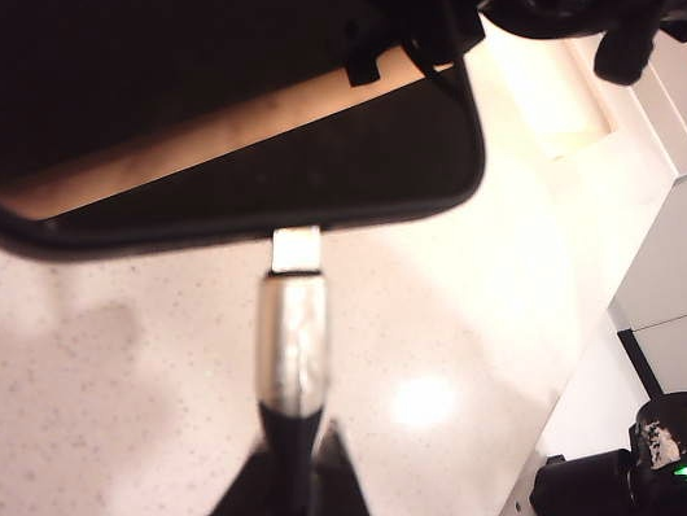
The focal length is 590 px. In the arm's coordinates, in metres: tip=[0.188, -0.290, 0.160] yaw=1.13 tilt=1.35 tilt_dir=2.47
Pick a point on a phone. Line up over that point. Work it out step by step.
Phone: pixel (193, 49)
Going straight down, the gripper lands: below the picture
Error right in the picture ≈ -0.046 m
Error up in the picture ≈ 0.032 m
Picture right, in the arm's axes = (cos(yaw), sin(yaw)) = (cos(1.13), sin(1.13)) = (0.427, 0.904)
Picture up, in the arm's axes = (-sin(yaw), cos(yaw)) = (-0.904, 0.427)
Move = error right × picture right + error up × picture up = -0.046 × (0.427, 0.904) + 0.032 × (-0.904, 0.427) = (-0.049, -0.028) m
New position = tip + move = (0.188, -0.290) + (-0.049, -0.028) = (0.139, -0.318) m
Length of the move = √((-0.049)² + (-0.028)²) = 0.056 m
Already lined up (within 0.02 m)? 0.056 ≥ 0.02, so no
